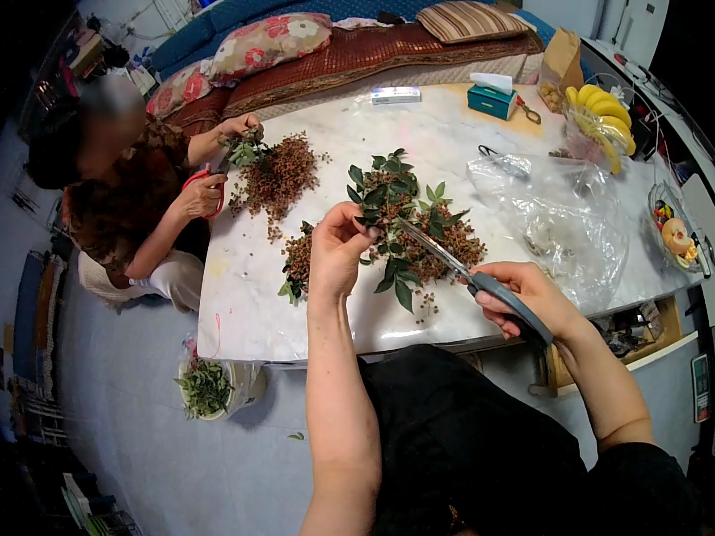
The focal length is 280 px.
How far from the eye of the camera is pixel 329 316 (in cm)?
32.5

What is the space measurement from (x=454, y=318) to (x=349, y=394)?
22.0 cm

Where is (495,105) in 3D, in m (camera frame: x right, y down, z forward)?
(0.337, -0.426, 0.552)

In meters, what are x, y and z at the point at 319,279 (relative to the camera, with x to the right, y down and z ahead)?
(-0.045, 0.014, 0.323)

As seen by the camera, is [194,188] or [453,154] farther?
[453,154]

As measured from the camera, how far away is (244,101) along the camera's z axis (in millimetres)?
1025

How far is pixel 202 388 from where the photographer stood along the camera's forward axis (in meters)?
0.703

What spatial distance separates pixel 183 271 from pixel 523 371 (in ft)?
3.381

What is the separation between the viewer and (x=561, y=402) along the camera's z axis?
0.581 meters

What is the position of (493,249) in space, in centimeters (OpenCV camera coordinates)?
(24.3, -3.5, 45.5)

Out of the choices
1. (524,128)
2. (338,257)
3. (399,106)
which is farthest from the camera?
(399,106)

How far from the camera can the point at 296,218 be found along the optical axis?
0.585 meters

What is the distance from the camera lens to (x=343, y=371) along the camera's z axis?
1.017 ft

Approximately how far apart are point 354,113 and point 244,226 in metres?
0.429

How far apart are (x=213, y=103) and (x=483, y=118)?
1.261 meters

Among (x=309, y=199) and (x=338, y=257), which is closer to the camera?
(x=338, y=257)

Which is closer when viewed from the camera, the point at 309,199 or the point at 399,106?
the point at 309,199

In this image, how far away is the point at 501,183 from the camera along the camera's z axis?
0.476m

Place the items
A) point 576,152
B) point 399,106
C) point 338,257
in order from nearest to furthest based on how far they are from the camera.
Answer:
point 338,257 < point 576,152 < point 399,106

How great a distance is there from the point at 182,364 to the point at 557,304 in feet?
3.233

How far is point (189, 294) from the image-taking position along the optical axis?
0.633 metres

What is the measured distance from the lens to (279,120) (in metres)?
0.768

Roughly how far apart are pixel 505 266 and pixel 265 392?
922 mm
